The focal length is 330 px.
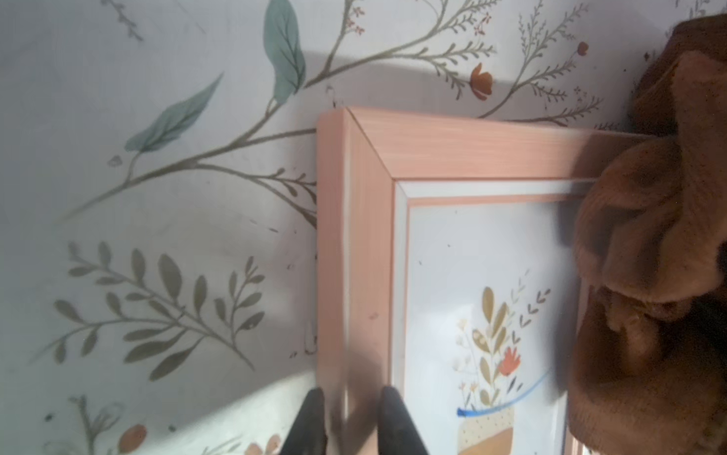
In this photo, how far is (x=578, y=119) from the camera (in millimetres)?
146

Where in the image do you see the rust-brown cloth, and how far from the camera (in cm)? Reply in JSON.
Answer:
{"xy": [710, 231], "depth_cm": 9.2}

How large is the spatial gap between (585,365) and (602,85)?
0.12 meters

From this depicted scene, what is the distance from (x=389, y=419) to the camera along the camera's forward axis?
0.08 m

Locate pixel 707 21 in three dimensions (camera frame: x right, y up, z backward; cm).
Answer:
(13.8, 7.7, -13.0)

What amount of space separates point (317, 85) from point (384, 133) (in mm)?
27

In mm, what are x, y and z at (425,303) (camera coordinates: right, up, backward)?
(21, -24, -113)

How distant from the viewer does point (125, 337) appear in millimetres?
90

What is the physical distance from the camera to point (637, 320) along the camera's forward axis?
11.7cm

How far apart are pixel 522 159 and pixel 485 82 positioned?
33 millimetres

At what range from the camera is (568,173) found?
0.12 m

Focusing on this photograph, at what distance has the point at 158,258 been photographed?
90 mm

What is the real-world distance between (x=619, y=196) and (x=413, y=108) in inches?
2.98

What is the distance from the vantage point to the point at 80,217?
0.08 m

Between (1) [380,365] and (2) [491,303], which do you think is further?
(2) [491,303]

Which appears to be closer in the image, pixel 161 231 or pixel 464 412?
pixel 161 231

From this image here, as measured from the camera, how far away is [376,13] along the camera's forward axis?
0.342ft
